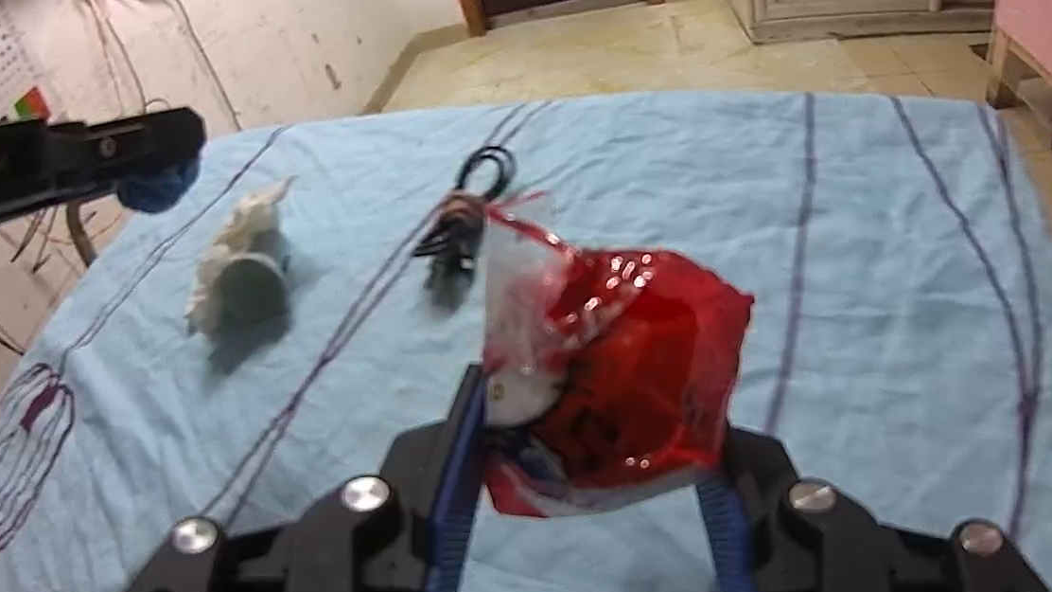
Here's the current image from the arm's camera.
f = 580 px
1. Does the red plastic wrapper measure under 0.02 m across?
no
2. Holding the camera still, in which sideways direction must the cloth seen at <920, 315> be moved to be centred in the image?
left
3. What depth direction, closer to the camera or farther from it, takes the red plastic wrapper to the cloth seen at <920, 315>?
farther
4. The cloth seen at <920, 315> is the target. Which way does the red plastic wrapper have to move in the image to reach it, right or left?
right
